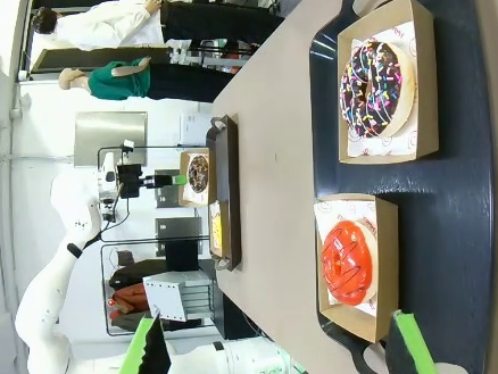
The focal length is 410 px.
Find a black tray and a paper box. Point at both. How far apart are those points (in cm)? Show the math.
Black tray: pixel (226, 172), depth ≈ 103.4 cm
Paper box: pixel (206, 196), depth ≈ 100.4 cm
Gap across the image ≈ 7.7 cm
Depth gap = 103.4 − 100.4 = 3.0 cm
Total distance = √(gap across the image² + depth gap²) = √(7.7² + 3.0²) = 8.3 cm
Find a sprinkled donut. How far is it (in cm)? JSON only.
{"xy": [378, 79], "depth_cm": 35.1}
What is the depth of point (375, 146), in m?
0.38
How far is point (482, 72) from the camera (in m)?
0.26
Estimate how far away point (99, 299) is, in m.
4.17
